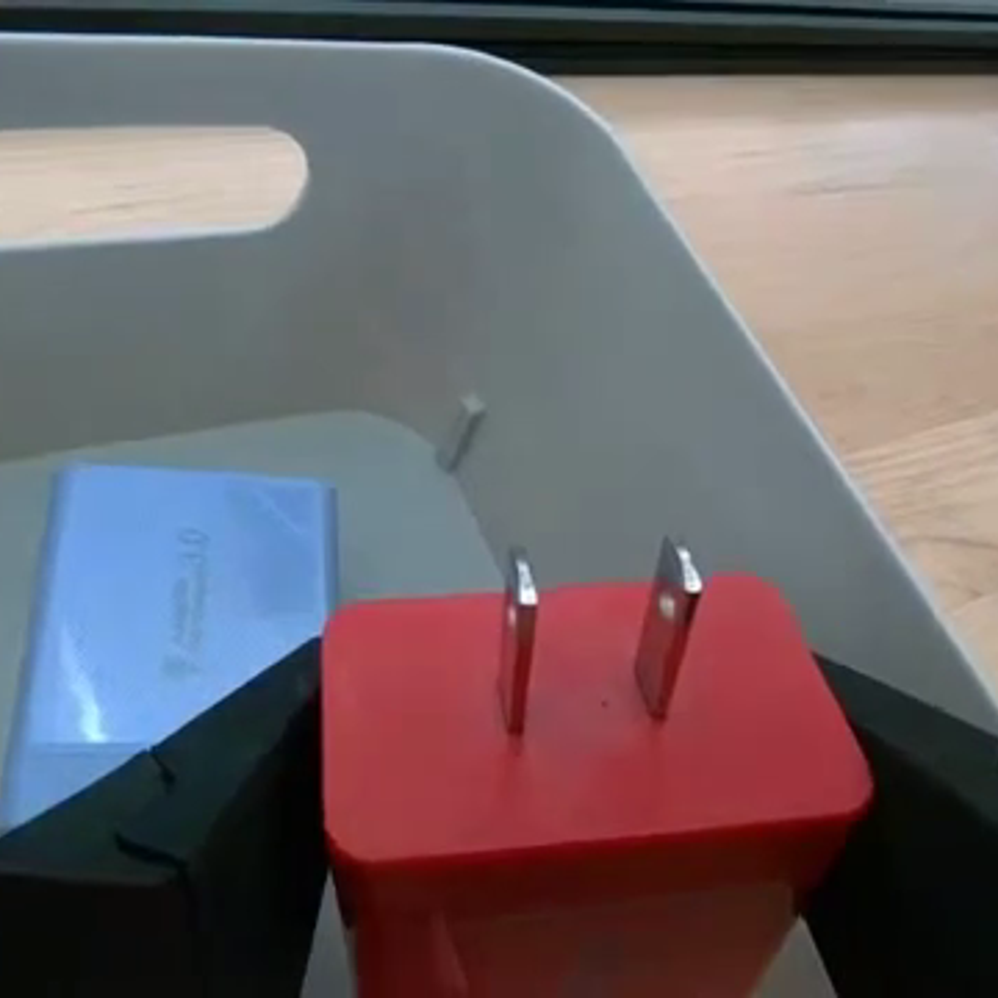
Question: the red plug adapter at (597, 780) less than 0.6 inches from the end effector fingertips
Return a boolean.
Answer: false

